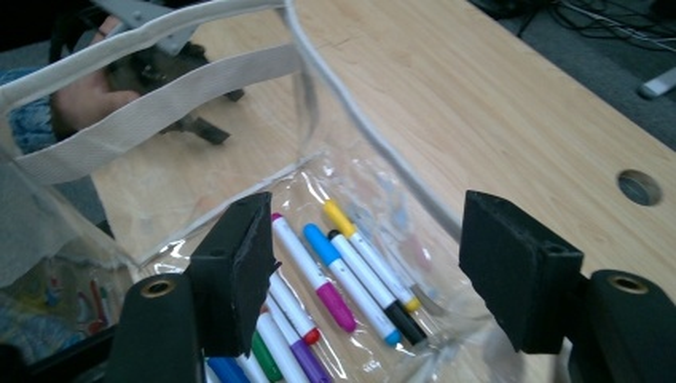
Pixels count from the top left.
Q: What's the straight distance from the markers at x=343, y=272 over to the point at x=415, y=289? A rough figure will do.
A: The direct distance between the markers at x=343, y=272 and the point at x=415, y=289 works out to 72 mm.
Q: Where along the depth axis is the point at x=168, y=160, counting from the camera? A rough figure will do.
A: The scene depth at the point at x=168, y=160 is 389 mm.
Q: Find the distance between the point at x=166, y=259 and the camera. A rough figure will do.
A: The estimated depth of the point at x=166, y=259 from the camera is 332 mm.
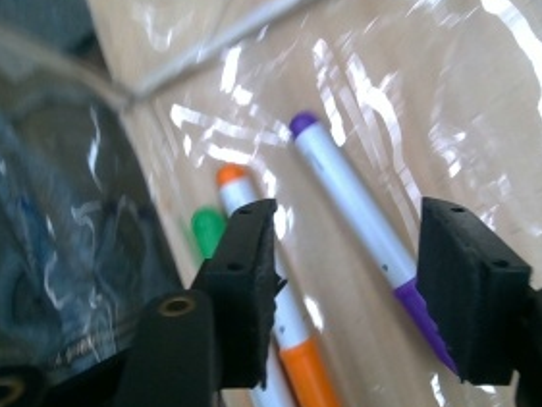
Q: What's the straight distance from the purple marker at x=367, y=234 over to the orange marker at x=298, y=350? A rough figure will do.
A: The direct distance between the purple marker at x=367, y=234 and the orange marker at x=298, y=350 works out to 60 mm.
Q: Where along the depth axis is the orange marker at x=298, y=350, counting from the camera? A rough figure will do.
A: The scene depth at the orange marker at x=298, y=350 is 187 mm.
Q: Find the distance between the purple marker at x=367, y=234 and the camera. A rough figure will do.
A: The estimated depth of the purple marker at x=367, y=234 from the camera is 183 mm.
